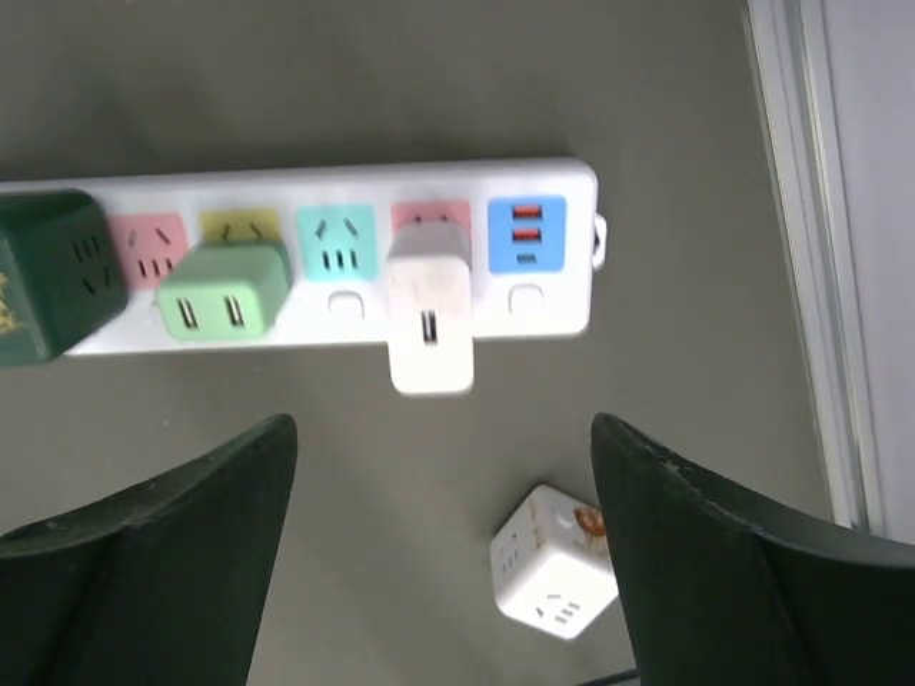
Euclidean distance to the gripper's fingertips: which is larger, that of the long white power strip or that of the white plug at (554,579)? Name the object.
the white plug

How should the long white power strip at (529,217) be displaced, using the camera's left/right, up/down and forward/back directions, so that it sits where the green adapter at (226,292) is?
left by 119 millimetres; down by 37 millimetres; back by 38 millimetres

